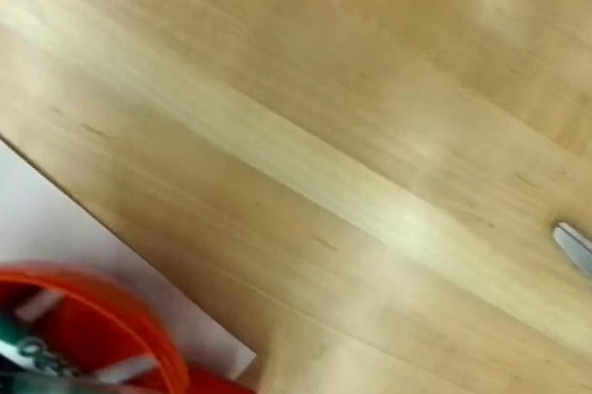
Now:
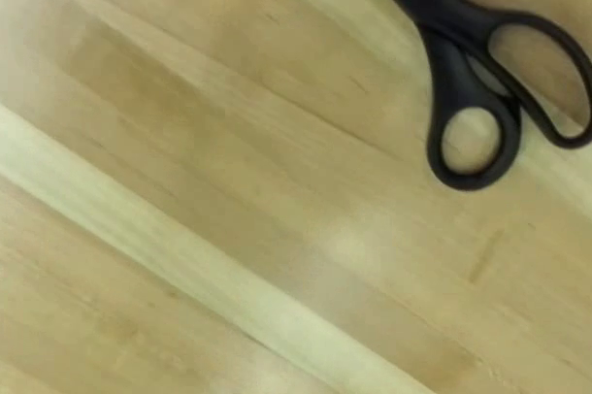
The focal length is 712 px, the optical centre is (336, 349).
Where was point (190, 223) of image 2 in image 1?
out of view
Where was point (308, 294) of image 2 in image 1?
out of view
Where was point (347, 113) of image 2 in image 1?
out of view
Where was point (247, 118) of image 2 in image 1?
out of view
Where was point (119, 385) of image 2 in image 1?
out of view
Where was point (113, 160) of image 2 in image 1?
out of view
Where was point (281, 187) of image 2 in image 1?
out of view
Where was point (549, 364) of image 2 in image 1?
out of view
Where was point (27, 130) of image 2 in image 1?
out of view
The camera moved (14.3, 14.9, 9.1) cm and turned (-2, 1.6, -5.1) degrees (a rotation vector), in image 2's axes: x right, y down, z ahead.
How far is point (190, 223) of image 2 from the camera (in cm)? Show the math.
Match in image 1: out of view, so can't triangulate
Estimated depth: about 31.3 cm
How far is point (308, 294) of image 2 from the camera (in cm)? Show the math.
Match in image 1: out of view, so can't triangulate
Estimated depth: about 32.5 cm
